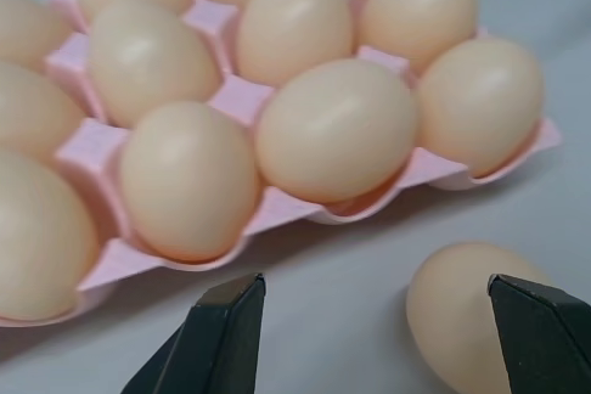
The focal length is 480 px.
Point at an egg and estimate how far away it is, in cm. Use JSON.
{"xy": [468, 322], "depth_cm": 10.9}
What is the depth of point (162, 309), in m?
0.15
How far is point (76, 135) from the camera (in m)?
0.14
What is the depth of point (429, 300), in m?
0.12
